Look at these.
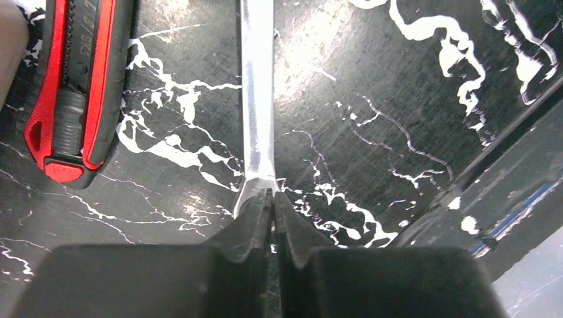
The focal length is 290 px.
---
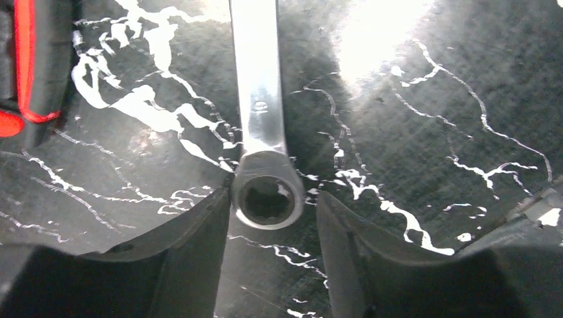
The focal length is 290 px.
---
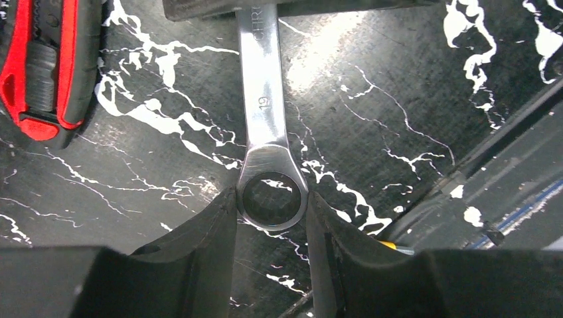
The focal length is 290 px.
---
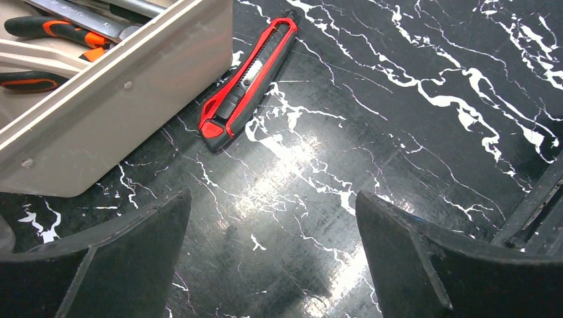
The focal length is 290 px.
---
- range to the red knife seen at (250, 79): 256 mm.
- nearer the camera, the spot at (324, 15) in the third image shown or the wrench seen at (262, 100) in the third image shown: The wrench seen at (262, 100) in the third image shown.
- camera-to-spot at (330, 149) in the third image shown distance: 189 mm.
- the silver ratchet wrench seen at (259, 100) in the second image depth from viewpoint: 125 mm.
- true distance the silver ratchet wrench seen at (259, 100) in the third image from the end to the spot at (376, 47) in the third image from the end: 54 mm.
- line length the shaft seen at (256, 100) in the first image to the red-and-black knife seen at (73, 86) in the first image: 92 mm.
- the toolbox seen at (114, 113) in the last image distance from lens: 186 mm.
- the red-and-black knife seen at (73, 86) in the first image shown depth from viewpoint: 138 mm.
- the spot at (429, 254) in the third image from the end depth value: 75 mm.
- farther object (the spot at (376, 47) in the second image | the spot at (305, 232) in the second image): The spot at (305, 232) in the second image.
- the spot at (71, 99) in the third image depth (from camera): 143 mm.
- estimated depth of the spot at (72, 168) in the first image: 148 mm.
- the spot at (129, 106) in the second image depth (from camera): 131 mm.
